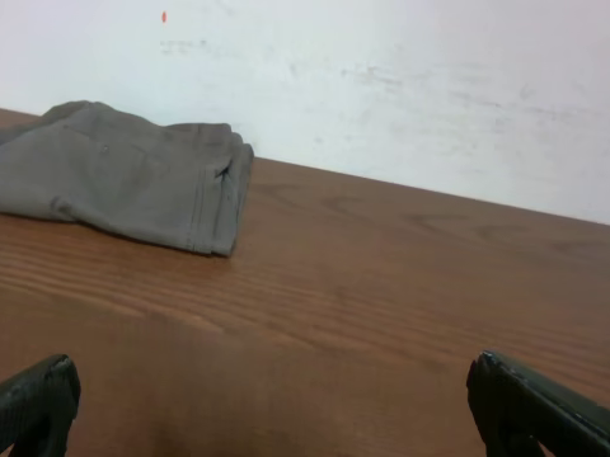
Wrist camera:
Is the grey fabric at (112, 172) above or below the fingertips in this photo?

above

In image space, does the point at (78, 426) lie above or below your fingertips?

below

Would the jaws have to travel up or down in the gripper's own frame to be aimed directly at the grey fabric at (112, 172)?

down

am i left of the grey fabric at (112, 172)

nope

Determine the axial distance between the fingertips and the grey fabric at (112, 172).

approximately 13.5 in

